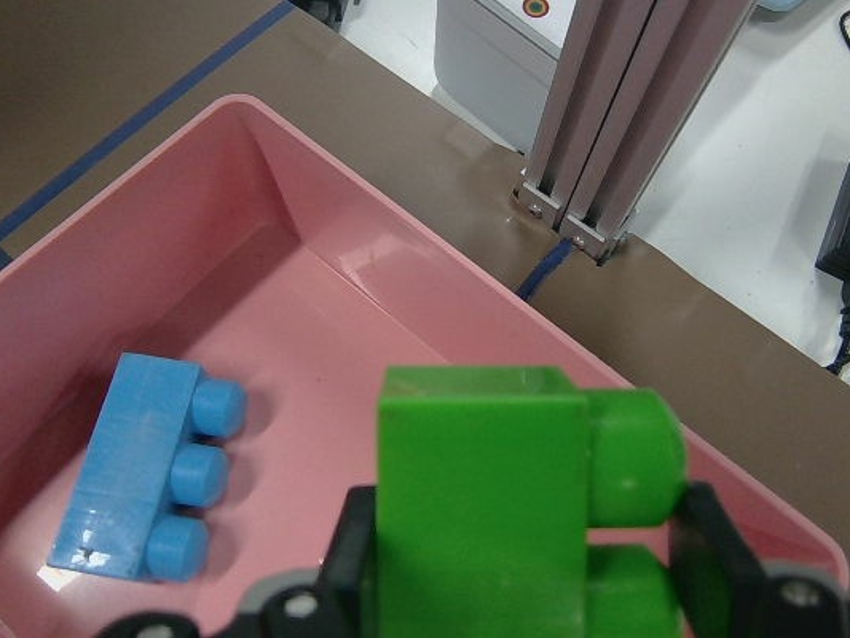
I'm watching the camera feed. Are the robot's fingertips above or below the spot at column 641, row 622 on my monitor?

above

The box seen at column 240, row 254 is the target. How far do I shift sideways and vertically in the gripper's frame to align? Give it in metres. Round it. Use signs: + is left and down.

(0.14, -0.04)

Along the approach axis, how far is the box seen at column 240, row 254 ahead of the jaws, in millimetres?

247

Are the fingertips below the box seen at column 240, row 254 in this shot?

yes

